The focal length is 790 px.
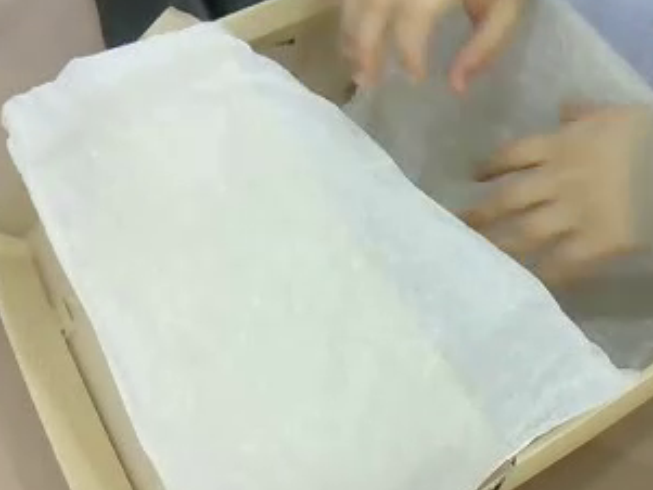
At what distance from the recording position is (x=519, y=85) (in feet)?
1.75

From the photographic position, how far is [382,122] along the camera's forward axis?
540 mm

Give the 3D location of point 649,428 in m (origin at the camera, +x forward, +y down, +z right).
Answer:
(0.444, 0.109, 0.196)

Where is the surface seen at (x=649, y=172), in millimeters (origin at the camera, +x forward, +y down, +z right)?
(364, -37, 157)

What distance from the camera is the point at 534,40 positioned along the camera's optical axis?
536 mm

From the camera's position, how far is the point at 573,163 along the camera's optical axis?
0.39 metres

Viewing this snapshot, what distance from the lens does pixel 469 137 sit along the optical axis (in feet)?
1.73

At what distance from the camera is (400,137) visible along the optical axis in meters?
0.53

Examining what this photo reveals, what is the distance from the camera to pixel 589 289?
1.568 feet

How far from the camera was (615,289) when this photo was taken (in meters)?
0.47

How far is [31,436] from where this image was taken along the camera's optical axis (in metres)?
0.50
